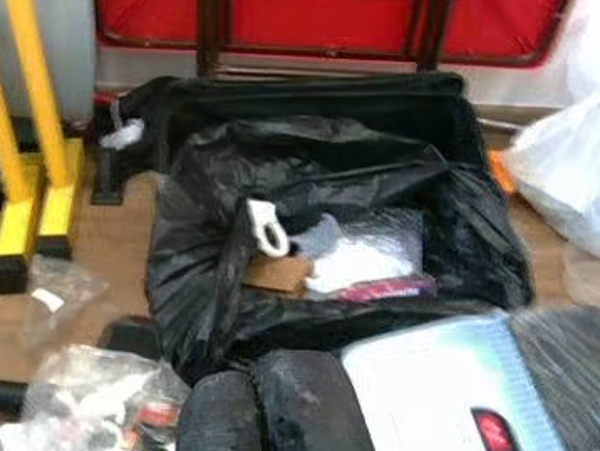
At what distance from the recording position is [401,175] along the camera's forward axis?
1.017 m

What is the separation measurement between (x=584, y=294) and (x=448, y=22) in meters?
0.519

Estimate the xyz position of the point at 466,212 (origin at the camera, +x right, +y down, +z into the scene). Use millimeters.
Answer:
(230, -16, 980)

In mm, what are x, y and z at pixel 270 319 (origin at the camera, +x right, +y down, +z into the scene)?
(-38, 123, 876)

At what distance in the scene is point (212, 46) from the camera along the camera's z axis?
127.0cm

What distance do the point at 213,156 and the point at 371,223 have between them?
263 mm

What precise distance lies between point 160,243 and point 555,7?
2.786ft

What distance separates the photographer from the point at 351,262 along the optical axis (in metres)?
1.022

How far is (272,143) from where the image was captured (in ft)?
3.479

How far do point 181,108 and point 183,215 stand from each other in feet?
0.660

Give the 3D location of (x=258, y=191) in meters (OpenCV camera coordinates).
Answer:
(-0.064, -0.051, 1.068)

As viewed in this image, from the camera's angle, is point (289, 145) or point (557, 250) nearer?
point (289, 145)

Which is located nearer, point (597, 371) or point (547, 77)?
point (597, 371)

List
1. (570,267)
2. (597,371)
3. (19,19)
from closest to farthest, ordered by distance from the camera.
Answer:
(597,371)
(19,19)
(570,267)

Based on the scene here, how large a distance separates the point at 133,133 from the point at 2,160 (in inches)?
11.52

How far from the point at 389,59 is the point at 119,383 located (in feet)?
2.573

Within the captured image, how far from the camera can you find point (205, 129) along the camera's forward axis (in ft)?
3.458

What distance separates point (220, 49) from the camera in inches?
51.24

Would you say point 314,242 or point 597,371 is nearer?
point 597,371

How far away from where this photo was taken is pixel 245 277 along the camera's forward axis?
988 millimetres

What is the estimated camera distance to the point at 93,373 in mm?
968

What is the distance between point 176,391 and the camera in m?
0.949

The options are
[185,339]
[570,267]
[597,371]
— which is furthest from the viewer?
[570,267]
